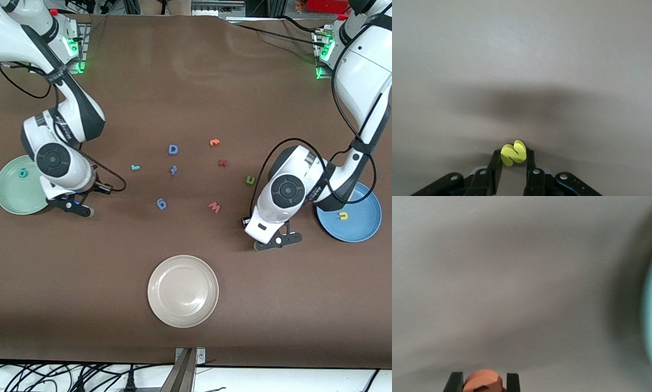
What's the z-distance of the spot at pixel 643,243 from the camera?
(1) 18.9 cm (2) 180.2 cm (3) 85.1 cm (4) 40.1 cm
=> 1
What's the z-distance of the spot at pixel 412,292 from the camera?
(1) 4.2 cm (2) 10.6 cm (3) 17.0 cm (4) 6.7 cm
=> 3
What's the z-distance of the spot at pixel 592,303 from the camera?
(1) 13.4 cm (2) 6.3 cm (3) 9.2 cm (4) 19.6 cm
=> 4
